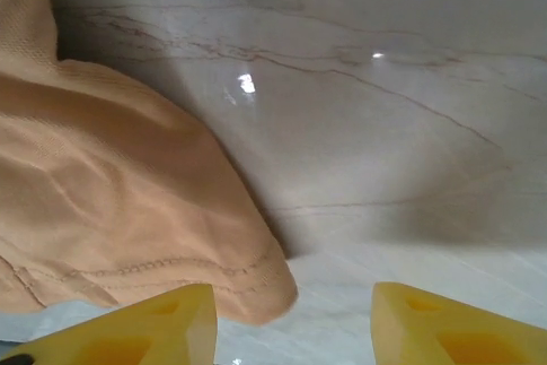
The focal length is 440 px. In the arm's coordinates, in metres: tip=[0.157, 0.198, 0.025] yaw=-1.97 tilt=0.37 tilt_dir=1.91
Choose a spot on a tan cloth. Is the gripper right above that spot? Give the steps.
Tan cloth: at (78, 188)
Where the gripper would land: (313, 233)
Offset right in the picture ≈ -0.052 m
Offset up in the picture ≈ 0.015 m
Picture right, in the arm's axes = (cos(yaw), sin(yaw)) = (cos(-1.97), sin(-1.97)) = (-0.389, -0.921)
Picture up, in the arm's axes = (-sin(yaw), cos(yaw)) = (0.921, -0.389)
Move = offset right * picture right + offset up * picture up = -0.052 * (-0.389, -0.921) + 0.015 * (0.921, -0.389) = (0.034, 0.042) m
New position = tip + move = (0.157, 0.198) + (0.034, 0.042) = (0.191, 0.240) m
Distance to move = sqrt(0.034^2 + 0.042^2) = 0.054 m
Lined up (within 0.02 m)? 0.054 >= 0.02, so no
